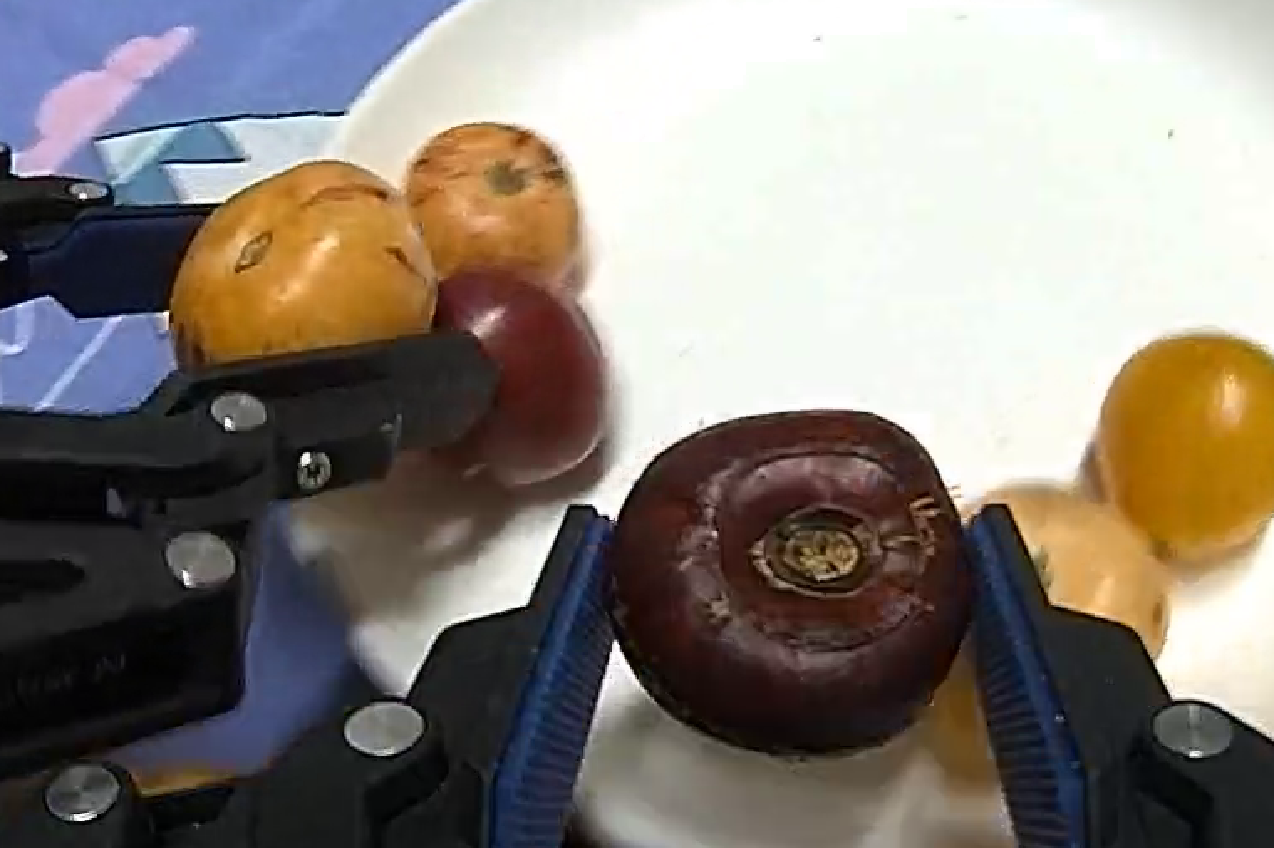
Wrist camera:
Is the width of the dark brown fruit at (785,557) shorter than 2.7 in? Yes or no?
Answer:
Yes.
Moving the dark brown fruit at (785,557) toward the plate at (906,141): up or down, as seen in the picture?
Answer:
Up.
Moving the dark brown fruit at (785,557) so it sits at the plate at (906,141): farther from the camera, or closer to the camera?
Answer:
Farther.
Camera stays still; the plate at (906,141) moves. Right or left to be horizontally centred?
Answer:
Left.
